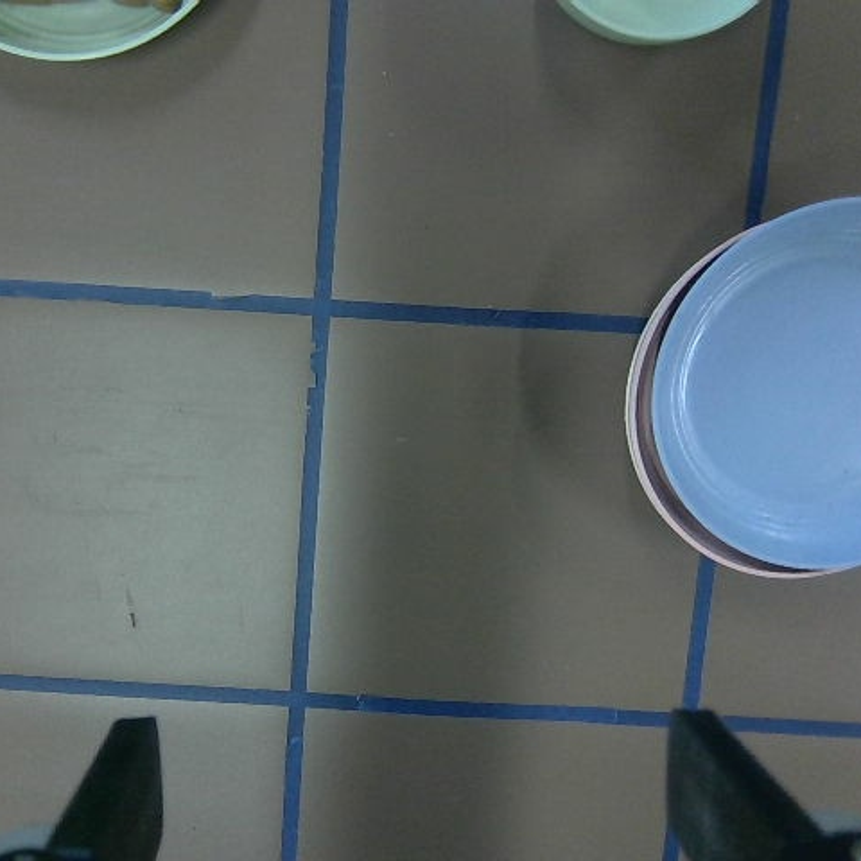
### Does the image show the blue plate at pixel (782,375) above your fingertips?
yes

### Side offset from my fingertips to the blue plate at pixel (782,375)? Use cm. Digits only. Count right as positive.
24

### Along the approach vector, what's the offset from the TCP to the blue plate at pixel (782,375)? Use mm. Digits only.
326

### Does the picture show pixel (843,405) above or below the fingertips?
above

